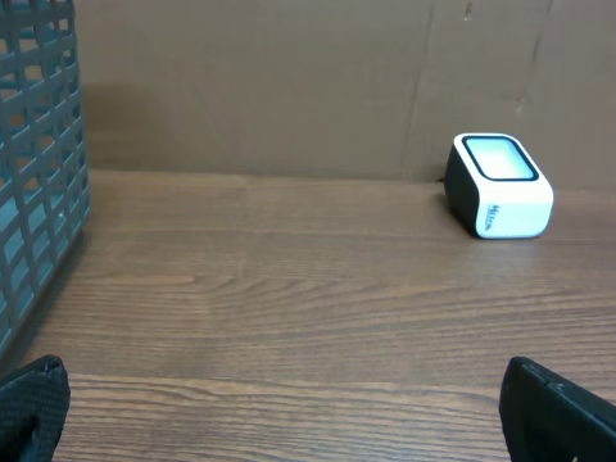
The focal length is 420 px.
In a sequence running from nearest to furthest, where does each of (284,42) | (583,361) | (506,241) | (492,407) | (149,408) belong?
(149,408) → (492,407) → (583,361) → (506,241) → (284,42)

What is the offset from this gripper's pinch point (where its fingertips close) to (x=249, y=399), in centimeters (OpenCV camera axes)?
(-3.3, 8.1, 18.7)

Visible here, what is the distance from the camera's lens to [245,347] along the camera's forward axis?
322 millimetres

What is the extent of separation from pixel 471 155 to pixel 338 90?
19.1 cm

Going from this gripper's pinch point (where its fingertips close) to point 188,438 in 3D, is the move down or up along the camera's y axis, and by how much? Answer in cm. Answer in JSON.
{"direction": "down", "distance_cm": 9.5}

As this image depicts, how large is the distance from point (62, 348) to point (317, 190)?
1.205 feet

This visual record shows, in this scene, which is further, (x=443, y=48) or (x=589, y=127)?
(x=589, y=127)

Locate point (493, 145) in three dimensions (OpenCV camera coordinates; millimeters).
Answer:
(224, -104, 520)

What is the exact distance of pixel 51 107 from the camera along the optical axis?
299mm

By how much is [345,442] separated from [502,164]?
14.76 inches

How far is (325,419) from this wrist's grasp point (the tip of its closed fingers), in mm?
201

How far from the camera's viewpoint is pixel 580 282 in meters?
0.43

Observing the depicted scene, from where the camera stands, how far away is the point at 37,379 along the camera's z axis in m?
0.08

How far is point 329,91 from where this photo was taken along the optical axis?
1.847ft

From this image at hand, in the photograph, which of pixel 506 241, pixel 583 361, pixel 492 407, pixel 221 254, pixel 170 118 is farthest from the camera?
pixel 170 118

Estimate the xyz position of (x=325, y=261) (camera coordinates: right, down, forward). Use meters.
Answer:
(0.017, 0.031, 0.432)

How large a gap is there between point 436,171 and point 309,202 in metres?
0.21

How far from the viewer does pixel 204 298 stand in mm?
367

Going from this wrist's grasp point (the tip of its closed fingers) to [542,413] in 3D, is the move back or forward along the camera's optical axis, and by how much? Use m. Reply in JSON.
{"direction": "back", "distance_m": 0.017}

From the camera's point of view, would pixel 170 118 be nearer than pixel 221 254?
No

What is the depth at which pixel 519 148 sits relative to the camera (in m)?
0.52

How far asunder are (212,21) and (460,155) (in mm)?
346

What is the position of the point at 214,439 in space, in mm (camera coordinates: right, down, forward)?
(-58, 129, 253)

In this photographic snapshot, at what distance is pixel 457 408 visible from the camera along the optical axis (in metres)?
0.29

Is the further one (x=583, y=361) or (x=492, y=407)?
(x=583, y=361)

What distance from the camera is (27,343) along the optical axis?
0.30 m

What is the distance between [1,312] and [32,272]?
0.05 m
